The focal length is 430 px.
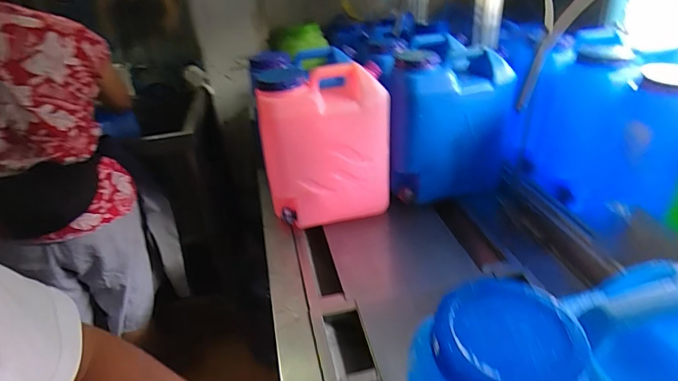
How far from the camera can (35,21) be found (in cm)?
92.1

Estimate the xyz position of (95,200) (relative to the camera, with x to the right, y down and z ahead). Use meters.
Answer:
(-0.589, 0.023, 1.022)

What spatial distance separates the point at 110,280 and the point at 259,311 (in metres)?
0.510

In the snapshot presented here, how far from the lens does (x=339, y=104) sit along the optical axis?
104.5 centimetres

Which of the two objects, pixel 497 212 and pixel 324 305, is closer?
pixel 324 305

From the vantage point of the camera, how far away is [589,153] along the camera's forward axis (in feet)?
3.550

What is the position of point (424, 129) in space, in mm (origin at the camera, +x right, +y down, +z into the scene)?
(221, -158, 1113)

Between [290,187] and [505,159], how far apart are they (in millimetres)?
578

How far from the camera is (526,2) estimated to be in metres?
1.306

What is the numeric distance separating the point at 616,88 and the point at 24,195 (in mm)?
1332

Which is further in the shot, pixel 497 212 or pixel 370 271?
pixel 497 212

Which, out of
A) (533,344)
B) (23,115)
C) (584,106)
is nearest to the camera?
(533,344)

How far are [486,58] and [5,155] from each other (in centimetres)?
116.9

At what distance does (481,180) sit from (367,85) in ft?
1.352

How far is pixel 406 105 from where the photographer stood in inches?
42.41

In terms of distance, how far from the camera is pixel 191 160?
4.213ft

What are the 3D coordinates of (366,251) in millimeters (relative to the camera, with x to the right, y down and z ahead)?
(71, 154, 1083)

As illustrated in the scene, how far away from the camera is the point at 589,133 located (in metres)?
1.087

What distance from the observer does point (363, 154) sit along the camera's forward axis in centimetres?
110.9

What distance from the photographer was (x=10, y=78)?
2.901ft

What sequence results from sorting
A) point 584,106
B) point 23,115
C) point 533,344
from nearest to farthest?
point 533,344 → point 23,115 → point 584,106

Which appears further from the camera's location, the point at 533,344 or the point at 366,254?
the point at 366,254

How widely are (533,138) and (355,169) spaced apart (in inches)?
18.63
